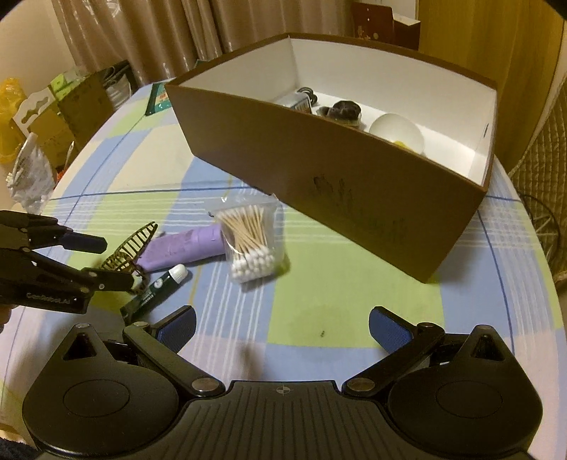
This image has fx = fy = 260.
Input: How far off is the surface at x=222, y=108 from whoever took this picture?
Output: 21.5 centimeters
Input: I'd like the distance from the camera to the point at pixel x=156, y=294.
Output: 22.1 centimeters
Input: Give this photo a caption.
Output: Black robot grippers work over a checked tablecloth with a large open box and a few small items.
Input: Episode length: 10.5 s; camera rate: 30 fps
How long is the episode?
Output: The episode is 10.5 s long.
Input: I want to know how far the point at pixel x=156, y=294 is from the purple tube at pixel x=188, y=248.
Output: 5.3 centimeters
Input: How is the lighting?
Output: The scene is brightly and fairly evenly lit.
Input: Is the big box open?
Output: Yes, its top is open.
